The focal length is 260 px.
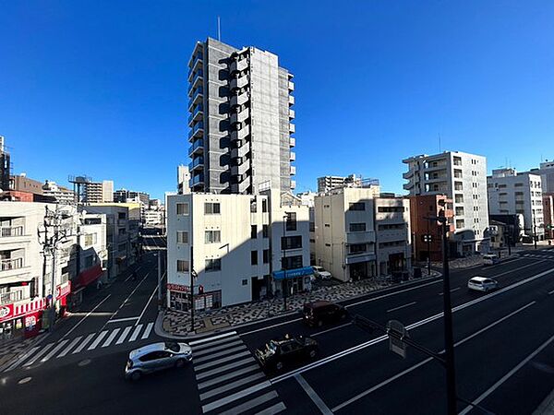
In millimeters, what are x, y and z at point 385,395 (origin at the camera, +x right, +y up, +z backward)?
(5507, -9538, -13117)

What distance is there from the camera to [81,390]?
1432 centimetres

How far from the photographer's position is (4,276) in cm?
2172

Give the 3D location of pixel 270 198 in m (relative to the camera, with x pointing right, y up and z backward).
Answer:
(-0.76, 1.11, -32.81)

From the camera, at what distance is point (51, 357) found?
18.7 metres

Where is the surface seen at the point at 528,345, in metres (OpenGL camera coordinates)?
(16.99, -9.32, -17.45)

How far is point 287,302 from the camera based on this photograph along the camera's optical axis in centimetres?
2952

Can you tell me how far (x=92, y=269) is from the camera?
118 ft

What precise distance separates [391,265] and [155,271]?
143 feet

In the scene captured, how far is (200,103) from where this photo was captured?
47.0 metres

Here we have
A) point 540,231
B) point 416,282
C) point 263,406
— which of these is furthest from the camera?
point 540,231

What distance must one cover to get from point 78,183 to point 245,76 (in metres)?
46.7

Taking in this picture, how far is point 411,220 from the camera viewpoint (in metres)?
56.8

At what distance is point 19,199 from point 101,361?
21892 mm

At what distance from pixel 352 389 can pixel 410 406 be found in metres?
2.74

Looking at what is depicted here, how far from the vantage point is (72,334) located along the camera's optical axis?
23.0 meters

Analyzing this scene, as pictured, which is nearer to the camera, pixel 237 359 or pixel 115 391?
pixel 115 391

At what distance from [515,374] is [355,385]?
29.5 feet

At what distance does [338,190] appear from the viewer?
4166cm

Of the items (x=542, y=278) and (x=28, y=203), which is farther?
(x=542, y=278)

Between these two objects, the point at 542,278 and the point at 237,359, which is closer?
the point at 237,359

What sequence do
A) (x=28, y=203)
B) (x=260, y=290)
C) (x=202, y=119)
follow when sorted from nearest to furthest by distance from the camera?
(x=28, y=203)
(x=260, y=290)
(x=202, y=119)

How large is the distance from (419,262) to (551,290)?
24.2 m
